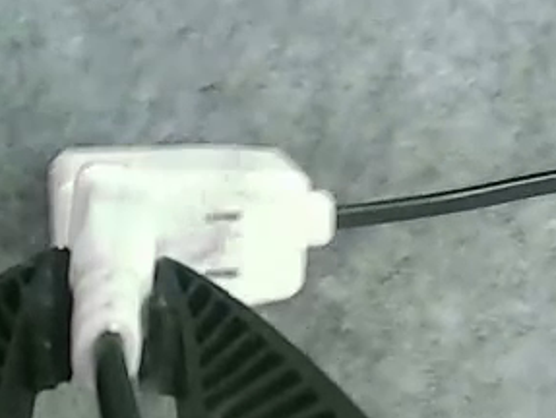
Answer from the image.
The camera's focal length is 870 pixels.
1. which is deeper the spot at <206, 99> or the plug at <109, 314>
the spot at <206, 99>
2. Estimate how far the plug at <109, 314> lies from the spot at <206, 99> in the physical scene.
66 millimetres
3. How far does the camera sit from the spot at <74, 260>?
134 millimetres
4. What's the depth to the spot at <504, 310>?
217 millimetres
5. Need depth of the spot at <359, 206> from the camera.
194 millimetres
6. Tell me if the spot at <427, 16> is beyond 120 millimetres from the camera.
yep
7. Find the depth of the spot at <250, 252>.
165 millimetres
